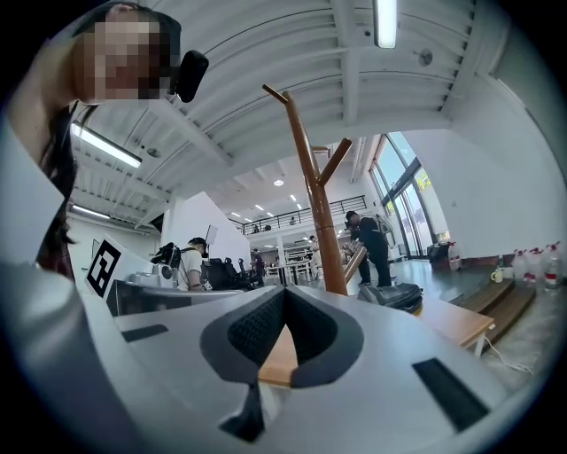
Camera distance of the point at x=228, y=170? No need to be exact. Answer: 82 inches
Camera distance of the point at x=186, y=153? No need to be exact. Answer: 68 inches
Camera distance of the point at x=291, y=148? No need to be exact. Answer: 70 inches
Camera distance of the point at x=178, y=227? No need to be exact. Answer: 94 inches
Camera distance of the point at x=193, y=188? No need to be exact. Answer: 93 inches
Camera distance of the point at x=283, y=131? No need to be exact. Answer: 67 inches
